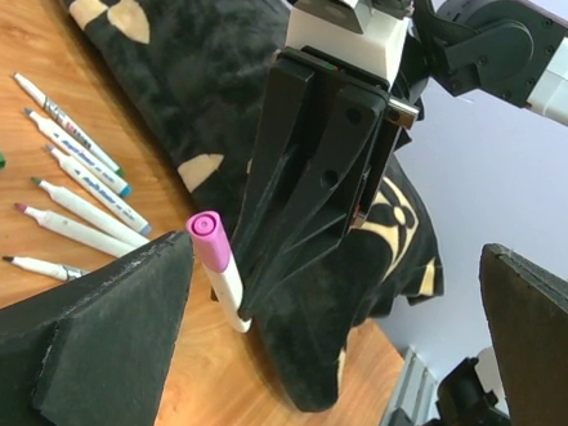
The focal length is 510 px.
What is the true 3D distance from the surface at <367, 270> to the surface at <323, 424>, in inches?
6.2
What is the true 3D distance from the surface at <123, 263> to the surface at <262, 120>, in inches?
5.7
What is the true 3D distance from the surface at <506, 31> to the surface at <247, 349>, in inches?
13.8
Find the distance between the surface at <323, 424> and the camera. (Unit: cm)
49.9
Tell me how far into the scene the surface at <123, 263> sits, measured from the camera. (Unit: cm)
12.1
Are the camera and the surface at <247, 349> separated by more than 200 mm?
Yes
